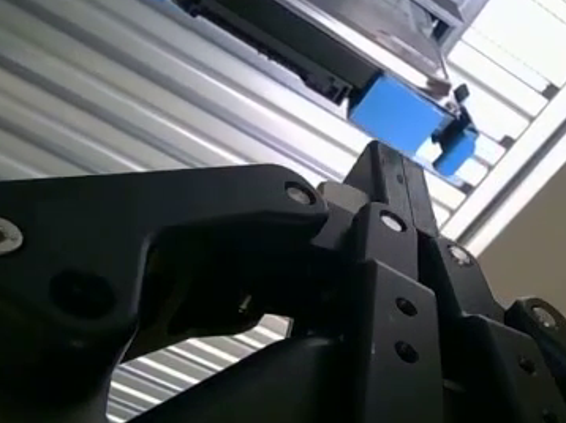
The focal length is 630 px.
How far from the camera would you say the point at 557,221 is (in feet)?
4.331

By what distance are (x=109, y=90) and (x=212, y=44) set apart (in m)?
0.070

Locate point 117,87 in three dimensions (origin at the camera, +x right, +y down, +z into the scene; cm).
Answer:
(-9.6, -7.3, 38.1)

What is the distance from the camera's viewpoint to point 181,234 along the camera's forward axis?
0.093 m

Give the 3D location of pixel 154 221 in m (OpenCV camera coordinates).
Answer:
(-0.018, 0.001, 0.090)

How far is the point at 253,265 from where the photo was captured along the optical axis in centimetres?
10.6

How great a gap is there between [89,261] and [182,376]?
46.1 cm

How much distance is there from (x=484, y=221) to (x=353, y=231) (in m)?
0.311

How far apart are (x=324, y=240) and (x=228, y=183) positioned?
20 millimetres

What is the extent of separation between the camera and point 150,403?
53.7 cm

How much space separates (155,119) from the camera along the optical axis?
1.278 ft

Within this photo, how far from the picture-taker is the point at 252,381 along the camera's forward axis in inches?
3.05

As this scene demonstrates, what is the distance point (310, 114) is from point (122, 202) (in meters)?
0.293

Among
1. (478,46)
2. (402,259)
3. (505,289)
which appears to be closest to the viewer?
(402,259)

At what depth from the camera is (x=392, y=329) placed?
0.085 meters

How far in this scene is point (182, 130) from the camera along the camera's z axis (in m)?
0.392

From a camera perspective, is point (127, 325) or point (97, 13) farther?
point (97, 13)

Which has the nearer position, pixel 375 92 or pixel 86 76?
pixel 375 92

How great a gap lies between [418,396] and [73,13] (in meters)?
0.340

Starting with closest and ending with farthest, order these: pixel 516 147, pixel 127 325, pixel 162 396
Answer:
pixel 127 325 → pixel 516 147 → pixel 162 396

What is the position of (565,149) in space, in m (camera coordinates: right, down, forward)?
(0.174, -0.038, 0.366)

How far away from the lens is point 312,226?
108 millimetres

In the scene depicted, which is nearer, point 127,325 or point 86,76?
point 127,325
